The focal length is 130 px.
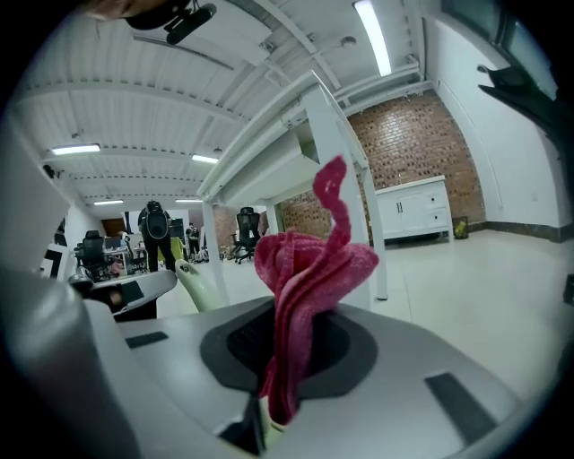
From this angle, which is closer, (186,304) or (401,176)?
(186,304)

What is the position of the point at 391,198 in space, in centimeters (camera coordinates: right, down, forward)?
(126.5, -39.3, 144.6)

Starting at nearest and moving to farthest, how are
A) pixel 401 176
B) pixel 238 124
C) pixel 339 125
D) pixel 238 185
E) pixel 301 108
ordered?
1. pixel 301 108
2. pixel 339 125
3. pixel 238 185
4. pixel 401 176
5. pixel 238 124

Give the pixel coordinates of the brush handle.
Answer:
[193, 281]

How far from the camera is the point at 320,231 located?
2.625 m

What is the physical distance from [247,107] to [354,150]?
2.753 m

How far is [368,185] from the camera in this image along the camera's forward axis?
0.602 m

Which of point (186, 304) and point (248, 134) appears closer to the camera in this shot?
point (248, 134)

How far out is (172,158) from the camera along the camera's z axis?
2.528 m

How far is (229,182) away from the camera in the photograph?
566 mm

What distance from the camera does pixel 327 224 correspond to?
2.521m

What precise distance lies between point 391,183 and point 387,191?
542 mm

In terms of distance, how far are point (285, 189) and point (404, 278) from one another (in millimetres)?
1013

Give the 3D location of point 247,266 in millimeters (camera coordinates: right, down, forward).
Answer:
(-769, 655, 2300)

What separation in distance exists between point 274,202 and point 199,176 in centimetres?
446.9

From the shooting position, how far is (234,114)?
2043mm

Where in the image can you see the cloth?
(309,269)

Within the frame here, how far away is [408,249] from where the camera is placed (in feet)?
4.341

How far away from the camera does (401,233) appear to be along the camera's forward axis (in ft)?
4.612
